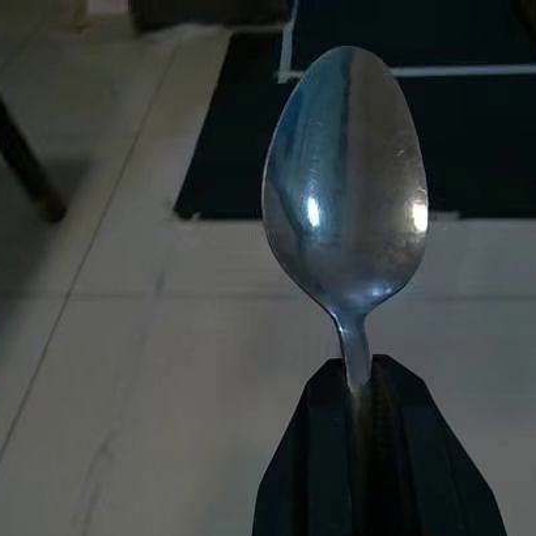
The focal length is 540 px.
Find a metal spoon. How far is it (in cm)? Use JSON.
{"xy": [347, 183], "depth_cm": 12.0}
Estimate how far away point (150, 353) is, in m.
0.961
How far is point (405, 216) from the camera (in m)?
0.125
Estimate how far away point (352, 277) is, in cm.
11.7
